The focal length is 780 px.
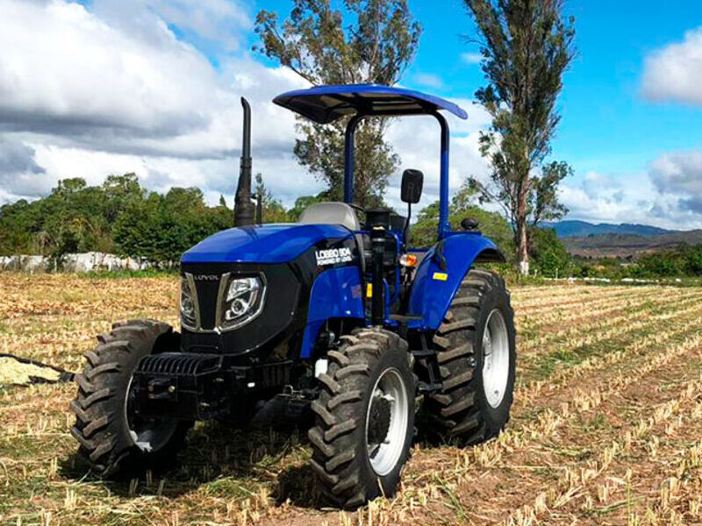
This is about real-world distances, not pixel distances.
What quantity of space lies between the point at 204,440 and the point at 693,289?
89.7 feet

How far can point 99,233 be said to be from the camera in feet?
166

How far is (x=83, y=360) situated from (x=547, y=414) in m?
6.11

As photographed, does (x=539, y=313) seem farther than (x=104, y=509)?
Yes

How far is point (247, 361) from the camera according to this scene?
14.9 ft

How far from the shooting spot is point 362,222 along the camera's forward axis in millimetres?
5820

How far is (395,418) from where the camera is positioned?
193 inches

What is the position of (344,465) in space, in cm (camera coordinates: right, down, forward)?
(-4, 111, 424)

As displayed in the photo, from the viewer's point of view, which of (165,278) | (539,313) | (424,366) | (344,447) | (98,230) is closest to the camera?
(344,447)

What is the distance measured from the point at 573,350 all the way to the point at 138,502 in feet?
26.8

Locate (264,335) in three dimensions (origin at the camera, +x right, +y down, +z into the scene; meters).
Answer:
(-0.51, 0.42, 4.55)

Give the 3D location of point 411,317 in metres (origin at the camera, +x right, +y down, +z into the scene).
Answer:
(0.42, 0.38, 5.43)

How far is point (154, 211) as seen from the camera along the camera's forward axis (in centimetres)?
5244

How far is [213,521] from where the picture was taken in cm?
430

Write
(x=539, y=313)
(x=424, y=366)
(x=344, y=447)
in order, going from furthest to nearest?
(x=539, y=313), (x=424, y=366), (x=344, y=447)

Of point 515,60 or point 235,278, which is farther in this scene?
point 515,60

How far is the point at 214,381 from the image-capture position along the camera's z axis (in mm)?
4363

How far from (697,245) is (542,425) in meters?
47.7

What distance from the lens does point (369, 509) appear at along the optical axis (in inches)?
169

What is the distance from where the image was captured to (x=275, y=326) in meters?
4.58

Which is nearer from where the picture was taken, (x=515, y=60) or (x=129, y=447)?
(x=129, y=447)

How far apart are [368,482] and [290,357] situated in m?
0.90

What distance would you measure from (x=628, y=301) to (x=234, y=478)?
18.3m
